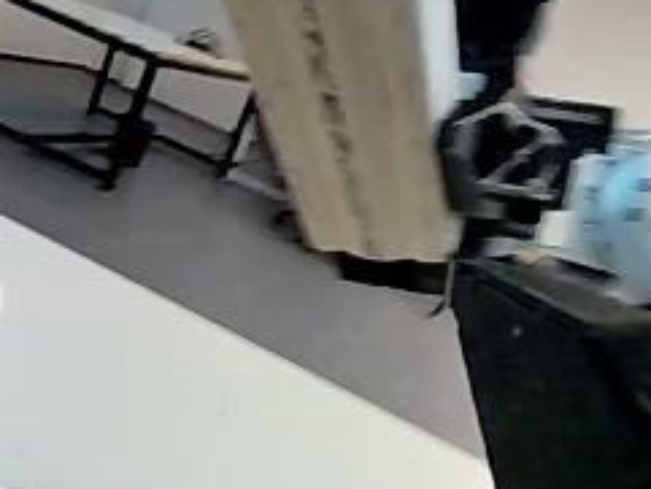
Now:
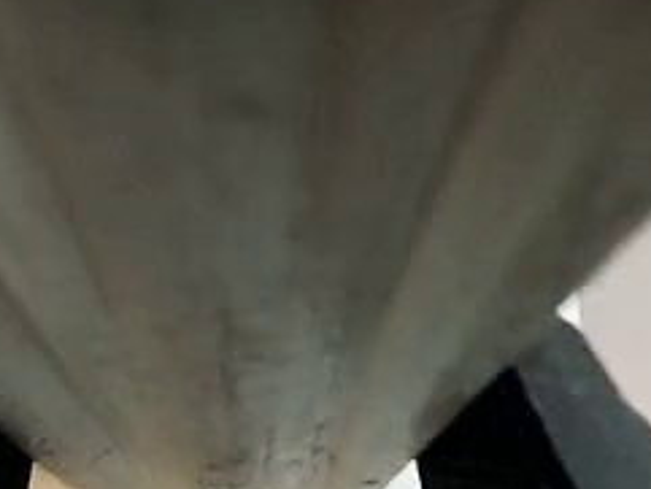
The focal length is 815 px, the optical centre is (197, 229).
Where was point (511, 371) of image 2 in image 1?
on the gripper
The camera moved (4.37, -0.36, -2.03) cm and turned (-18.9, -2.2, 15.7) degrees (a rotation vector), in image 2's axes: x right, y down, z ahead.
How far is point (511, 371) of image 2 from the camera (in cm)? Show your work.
Same point in image 1: it moves with the camera, so can't triangulate
Depth ≈ 6.7 cm
